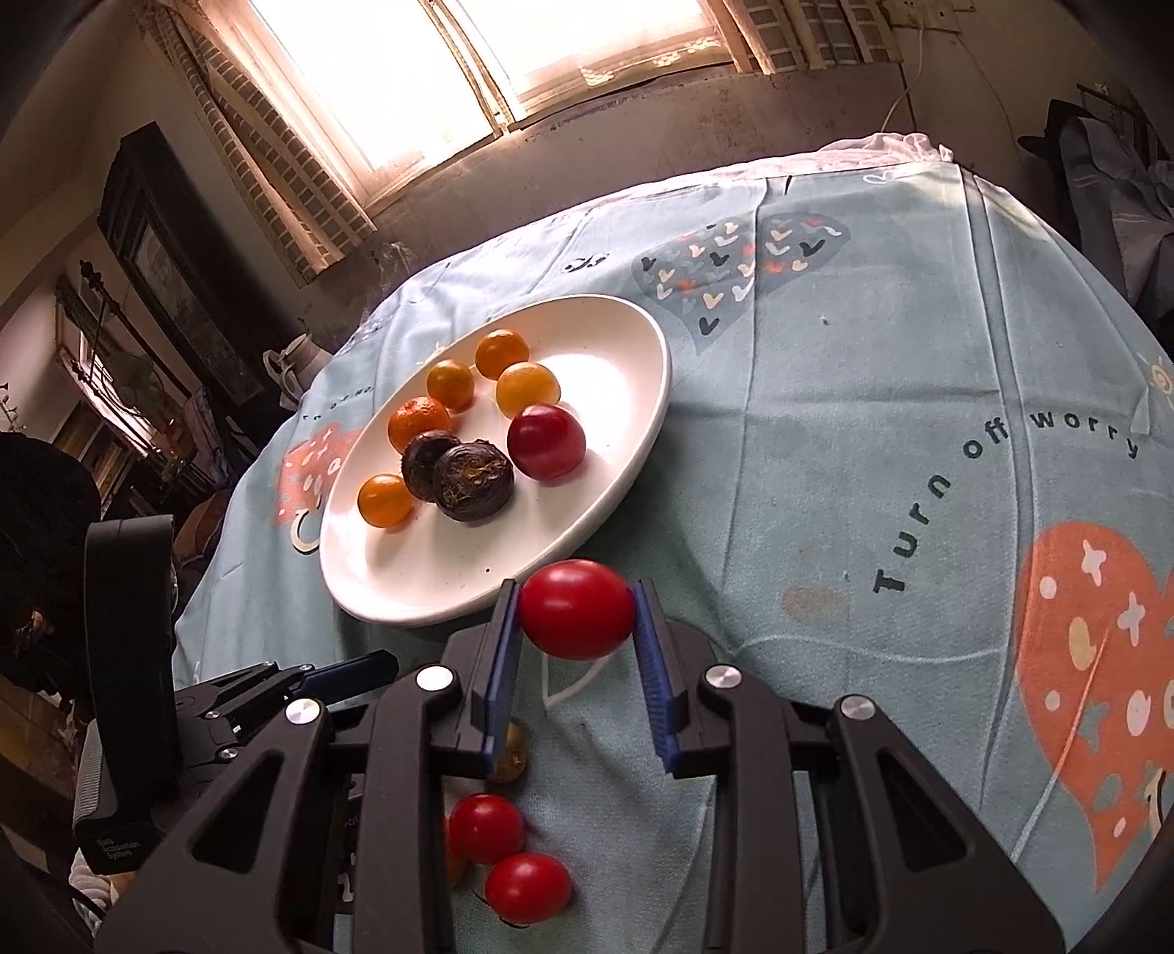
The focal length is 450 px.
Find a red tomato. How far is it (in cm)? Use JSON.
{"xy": [577, 609], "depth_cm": 10.7}
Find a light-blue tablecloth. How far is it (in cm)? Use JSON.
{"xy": [843, 456], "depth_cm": 17.2}
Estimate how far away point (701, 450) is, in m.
0.213
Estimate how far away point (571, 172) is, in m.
0.891
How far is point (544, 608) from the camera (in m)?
0.108
